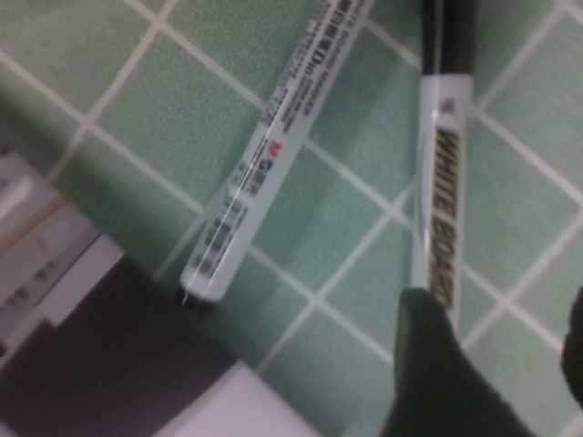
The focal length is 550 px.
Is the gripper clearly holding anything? No, nothing is clearly held in the gripper.
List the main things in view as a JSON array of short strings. ["marker", "marker", "tiled surface", "dark gripper parts", "black and white object"]
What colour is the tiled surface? The tiled surface is green with paler lines.
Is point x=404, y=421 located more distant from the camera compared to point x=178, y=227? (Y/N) N
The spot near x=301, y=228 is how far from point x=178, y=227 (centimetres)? 4.2 cm or so.
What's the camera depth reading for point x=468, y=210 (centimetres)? The depth is 18.3 cm.
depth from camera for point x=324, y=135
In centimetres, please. Around 18.2 cm.
